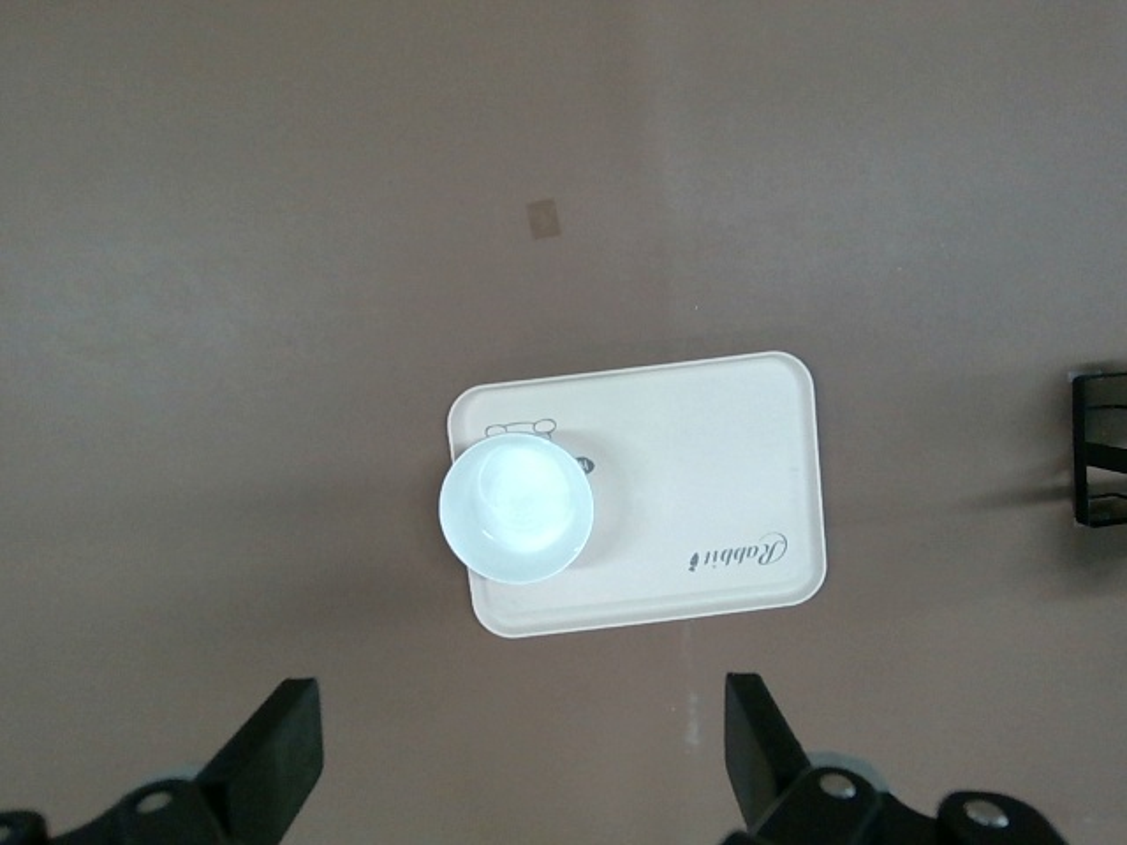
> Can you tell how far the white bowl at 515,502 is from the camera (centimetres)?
Approximately 56.6 centimetres
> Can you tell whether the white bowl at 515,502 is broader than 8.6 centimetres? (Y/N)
Y
